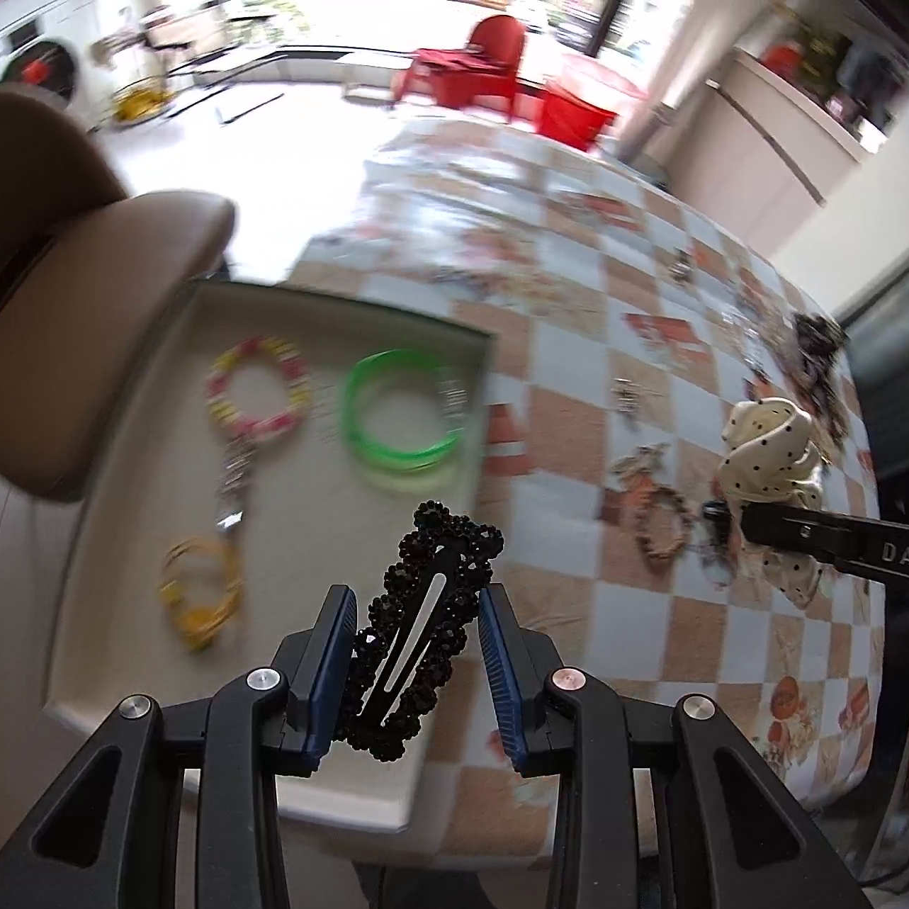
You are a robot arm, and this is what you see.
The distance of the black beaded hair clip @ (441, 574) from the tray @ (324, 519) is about 13 cm.
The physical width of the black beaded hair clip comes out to 3 cm.
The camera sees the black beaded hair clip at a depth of 12 cm.
